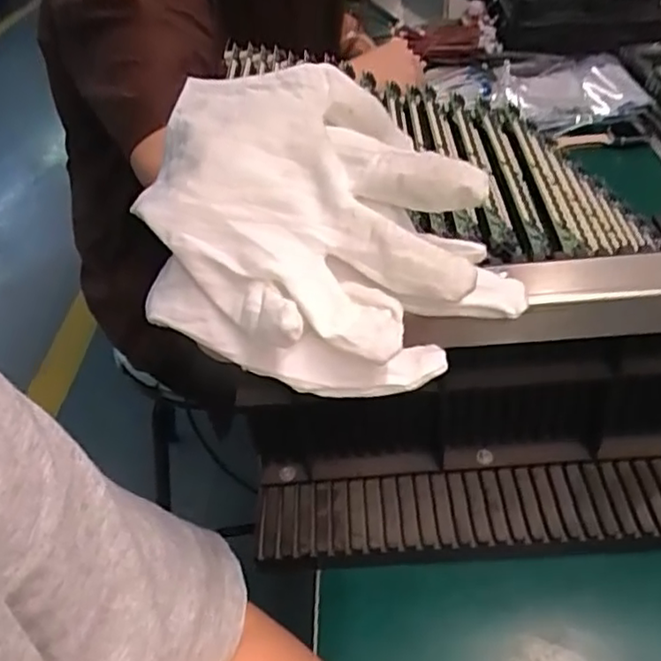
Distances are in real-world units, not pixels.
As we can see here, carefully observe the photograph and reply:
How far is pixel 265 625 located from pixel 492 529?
131 millimetres

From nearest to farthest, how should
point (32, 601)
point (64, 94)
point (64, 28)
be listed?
point (32, 601)
point (64, 28)
point (64, 94)

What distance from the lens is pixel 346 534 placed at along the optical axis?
0.352 m

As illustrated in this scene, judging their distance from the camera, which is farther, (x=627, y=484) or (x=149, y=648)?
(x=627, y=484)

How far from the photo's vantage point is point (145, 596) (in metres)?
0.241

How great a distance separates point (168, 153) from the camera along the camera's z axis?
31.4 cm

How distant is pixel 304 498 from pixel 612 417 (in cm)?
18.2

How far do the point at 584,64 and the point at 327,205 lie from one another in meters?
0.703

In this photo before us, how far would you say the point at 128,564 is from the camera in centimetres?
24.2

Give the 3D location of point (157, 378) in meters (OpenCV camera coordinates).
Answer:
(-0.224, 0.062, 0.831)

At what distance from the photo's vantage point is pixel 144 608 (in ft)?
0.785

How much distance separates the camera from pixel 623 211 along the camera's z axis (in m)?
0.465

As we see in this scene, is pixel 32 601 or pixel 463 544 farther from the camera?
pixel 463 544

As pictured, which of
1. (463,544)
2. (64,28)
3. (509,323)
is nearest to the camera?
(509,323)

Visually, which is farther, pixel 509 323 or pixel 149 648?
pixel 509 323

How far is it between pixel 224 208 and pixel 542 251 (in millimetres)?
148

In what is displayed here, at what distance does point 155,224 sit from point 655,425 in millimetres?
297

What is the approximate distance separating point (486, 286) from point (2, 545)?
193 mm

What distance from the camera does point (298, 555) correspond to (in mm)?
351

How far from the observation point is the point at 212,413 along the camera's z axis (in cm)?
84.1

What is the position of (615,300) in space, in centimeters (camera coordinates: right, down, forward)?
(11.9, -1.3, 26.7)

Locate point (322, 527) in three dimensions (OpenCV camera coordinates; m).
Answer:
(-0.004, 0.109, 0.354)

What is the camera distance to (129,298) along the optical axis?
73.1cm
